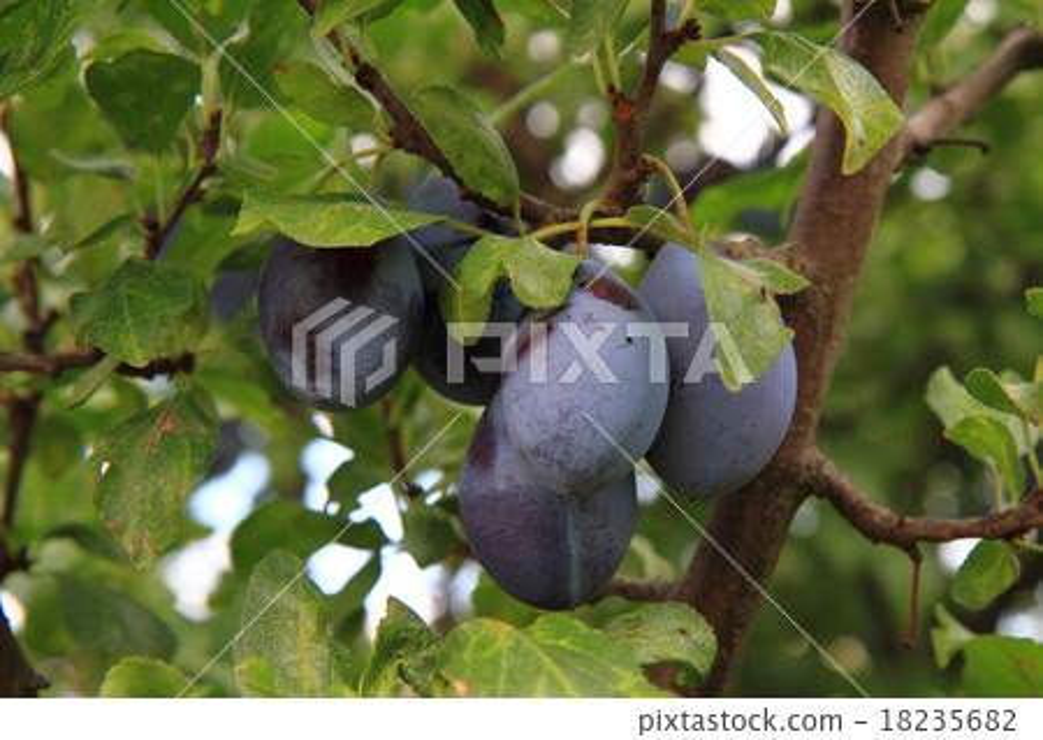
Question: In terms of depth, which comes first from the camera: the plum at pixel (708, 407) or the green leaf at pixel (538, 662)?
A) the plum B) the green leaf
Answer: B

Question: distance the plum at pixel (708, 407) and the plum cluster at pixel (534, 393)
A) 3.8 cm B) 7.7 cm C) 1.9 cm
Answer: A

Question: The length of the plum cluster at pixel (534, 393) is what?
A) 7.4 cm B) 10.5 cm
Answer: B

